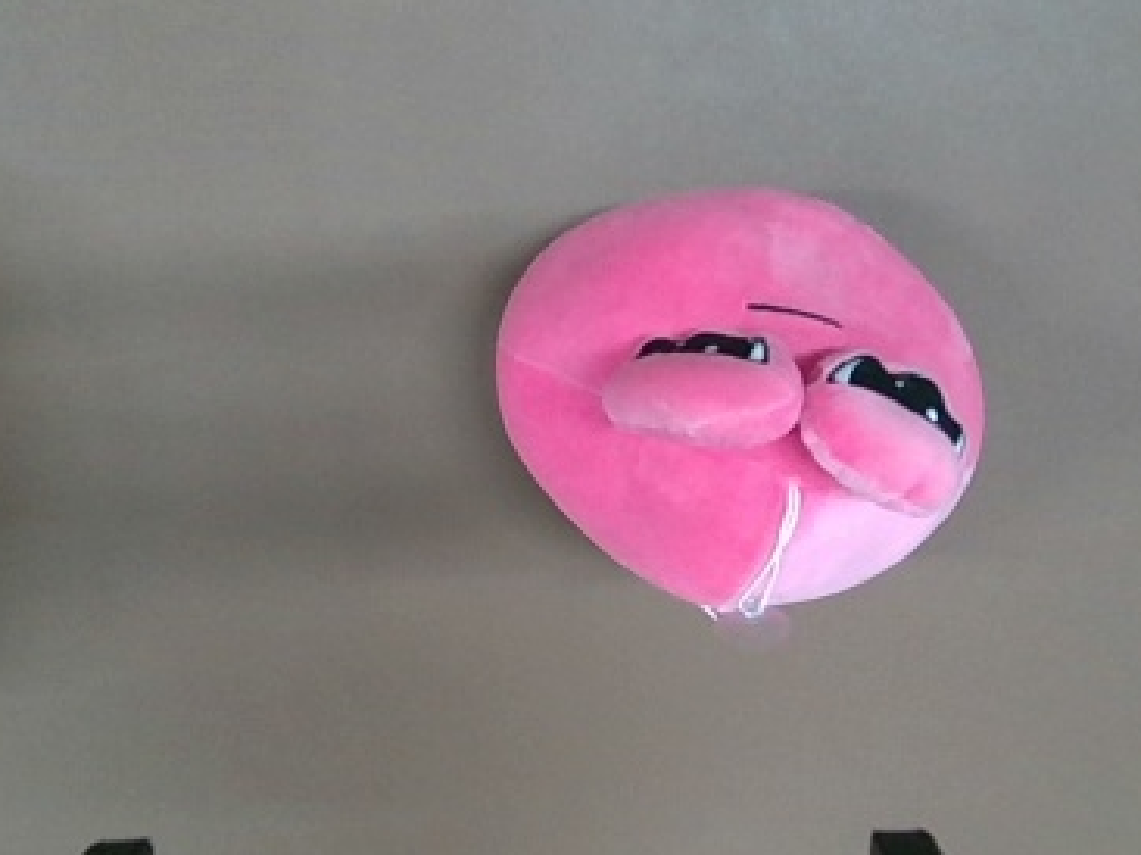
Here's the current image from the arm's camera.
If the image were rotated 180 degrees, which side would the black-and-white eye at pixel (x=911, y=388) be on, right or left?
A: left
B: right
A
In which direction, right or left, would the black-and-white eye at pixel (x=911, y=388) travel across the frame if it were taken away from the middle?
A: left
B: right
B
